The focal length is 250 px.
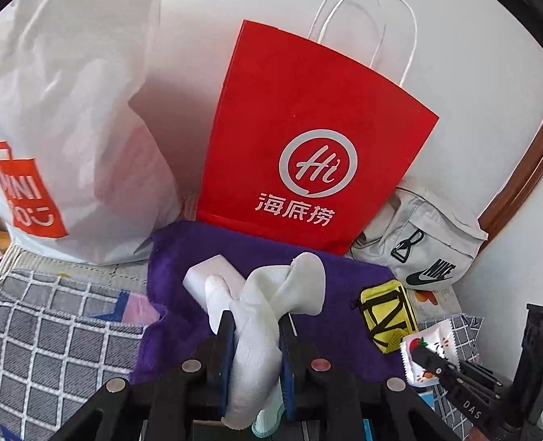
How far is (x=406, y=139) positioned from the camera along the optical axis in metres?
0.239

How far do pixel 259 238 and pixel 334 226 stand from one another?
0.100 m

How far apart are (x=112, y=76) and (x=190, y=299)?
0.727 feet

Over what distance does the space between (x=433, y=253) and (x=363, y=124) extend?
273 millimetres

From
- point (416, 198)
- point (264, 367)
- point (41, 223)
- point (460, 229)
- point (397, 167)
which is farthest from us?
point (460, 229)

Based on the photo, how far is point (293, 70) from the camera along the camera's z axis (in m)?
0.188

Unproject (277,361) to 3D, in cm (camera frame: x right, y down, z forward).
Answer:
(0.3, 5.6, 8.9)

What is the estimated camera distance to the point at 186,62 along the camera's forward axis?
0.849 ft

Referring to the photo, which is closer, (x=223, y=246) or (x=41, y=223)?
(x=41, y=223)

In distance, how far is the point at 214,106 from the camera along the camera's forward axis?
30.0 centimetres

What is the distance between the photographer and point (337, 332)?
0.296m

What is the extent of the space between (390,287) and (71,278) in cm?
42.7

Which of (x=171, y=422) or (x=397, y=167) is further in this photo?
(x=397, y=167)

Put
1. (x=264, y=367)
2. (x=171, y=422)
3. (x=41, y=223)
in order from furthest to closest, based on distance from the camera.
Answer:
1. (x=41, y=223)
2. (x=264, y=367)
3. (x=171, y=422)

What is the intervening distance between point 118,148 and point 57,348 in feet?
0.680

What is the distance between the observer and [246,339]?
0.093 metres

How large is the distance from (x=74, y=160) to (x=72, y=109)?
0.037 m

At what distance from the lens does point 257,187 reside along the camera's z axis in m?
0.274

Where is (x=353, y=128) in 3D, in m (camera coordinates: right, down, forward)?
(0.082, -0.094, 0.229)

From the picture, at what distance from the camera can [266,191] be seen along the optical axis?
27.8 cm

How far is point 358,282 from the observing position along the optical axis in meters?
0.360

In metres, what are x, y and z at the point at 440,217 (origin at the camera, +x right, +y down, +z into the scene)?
(0.276, -0.014, 0.339)

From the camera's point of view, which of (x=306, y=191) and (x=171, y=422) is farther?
(x=306, y=191)
